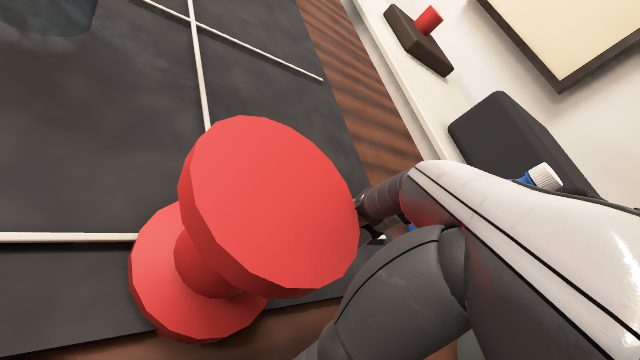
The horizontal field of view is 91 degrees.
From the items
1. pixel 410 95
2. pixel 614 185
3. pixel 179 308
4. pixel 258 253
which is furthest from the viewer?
pixel 614 185

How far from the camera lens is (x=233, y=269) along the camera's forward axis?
4.47 inches

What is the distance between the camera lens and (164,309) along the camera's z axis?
163 mm

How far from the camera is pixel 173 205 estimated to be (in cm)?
19.9

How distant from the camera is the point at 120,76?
0.237m

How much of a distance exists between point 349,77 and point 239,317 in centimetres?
45.4

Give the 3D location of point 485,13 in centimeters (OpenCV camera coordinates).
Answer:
(66.3, -66.7, 125.5)

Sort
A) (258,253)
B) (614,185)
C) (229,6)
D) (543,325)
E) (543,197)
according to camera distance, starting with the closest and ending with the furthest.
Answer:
1. (543,325)
2. (543,197)
3. (258,253)
4. (229,6)
5. (614,185)

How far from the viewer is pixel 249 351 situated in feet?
0.638

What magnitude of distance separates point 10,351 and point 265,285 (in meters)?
0.113

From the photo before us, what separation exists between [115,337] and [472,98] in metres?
1.369

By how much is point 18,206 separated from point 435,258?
19.6 centimetres

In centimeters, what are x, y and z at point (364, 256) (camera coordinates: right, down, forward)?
(4.3, 7.4, 30.3)

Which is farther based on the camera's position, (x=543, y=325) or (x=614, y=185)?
(x=614, y=185)

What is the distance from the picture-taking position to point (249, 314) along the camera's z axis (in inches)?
7.50

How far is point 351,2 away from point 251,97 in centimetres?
85.2

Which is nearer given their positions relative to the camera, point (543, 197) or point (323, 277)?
point (543, 197)

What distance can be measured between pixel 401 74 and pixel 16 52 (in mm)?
759

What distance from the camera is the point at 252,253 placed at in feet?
0.379

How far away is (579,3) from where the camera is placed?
3.167 ft

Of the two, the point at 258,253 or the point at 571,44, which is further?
the point at 571,44

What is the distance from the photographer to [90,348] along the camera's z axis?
0.490ft

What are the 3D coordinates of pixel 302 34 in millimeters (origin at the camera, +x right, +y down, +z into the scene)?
(-28, -232, 500)
